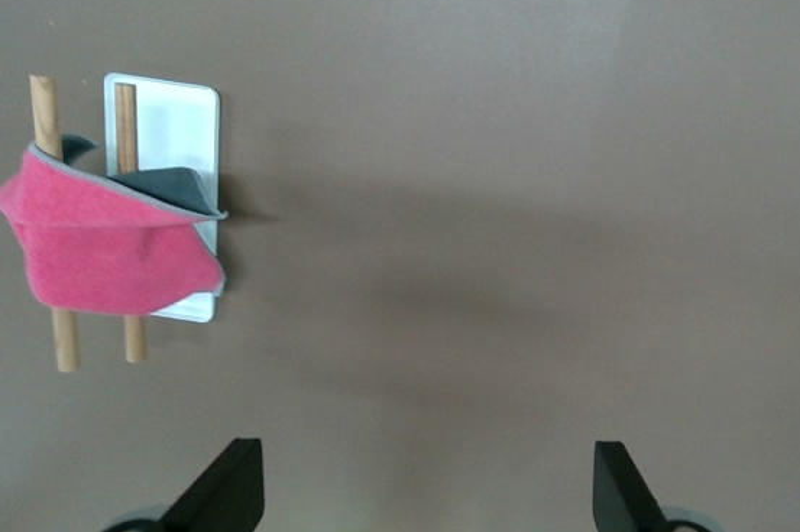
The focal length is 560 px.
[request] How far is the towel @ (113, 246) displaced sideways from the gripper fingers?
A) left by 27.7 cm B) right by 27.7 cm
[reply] A
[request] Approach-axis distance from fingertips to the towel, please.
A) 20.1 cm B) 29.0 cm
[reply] B
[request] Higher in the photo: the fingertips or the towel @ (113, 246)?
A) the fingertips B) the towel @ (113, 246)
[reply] B
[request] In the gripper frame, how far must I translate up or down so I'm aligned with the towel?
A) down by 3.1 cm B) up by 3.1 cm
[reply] B
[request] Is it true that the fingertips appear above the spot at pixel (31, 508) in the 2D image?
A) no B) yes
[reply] B
